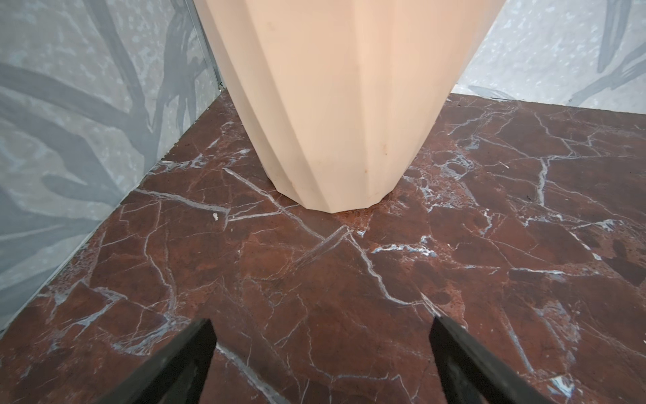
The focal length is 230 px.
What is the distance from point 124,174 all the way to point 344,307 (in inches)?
12.26

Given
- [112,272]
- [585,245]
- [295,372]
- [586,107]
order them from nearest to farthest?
[295,372], [112,272], [585,245], [586,107]

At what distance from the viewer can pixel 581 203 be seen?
0.236m

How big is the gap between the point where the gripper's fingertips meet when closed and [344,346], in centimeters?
7.5

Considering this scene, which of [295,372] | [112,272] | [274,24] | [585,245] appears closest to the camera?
[274,24]

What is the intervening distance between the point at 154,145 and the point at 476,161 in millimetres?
429

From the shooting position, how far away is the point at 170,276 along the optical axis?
182 mm

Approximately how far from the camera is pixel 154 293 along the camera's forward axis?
0.174m

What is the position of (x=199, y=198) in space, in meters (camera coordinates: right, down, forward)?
(-0.125, -0.002, 0.230)

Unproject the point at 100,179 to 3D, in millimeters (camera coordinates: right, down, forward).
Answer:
(-255, -23, 260)

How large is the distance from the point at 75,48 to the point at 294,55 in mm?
272

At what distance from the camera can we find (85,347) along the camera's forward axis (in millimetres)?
152

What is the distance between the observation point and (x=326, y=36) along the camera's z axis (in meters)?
0.094

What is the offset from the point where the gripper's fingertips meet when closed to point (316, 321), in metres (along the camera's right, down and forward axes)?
(-0.004, 0.031, 0.069)

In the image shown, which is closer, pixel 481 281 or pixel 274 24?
pixel 274 24

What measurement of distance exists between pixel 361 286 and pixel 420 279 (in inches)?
1.93

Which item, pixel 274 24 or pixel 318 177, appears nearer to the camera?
pixel 274 24

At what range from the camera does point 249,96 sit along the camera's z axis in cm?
13.5

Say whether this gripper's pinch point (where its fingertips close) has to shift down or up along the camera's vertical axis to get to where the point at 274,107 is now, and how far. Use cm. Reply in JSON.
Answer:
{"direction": "up", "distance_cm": 10.1}

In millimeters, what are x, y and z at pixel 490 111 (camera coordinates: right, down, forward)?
(252, -125, 339)

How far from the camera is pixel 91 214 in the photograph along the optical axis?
0.841ft

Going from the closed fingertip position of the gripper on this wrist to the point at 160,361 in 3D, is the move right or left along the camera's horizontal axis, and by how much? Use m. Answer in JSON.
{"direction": "left", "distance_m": 0.049}

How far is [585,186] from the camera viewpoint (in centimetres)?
25.1

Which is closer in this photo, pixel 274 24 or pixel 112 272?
pixel 274 24

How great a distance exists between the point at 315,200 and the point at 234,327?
0.359 ft

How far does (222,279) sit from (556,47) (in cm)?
51.5

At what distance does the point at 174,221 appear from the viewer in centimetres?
21.3
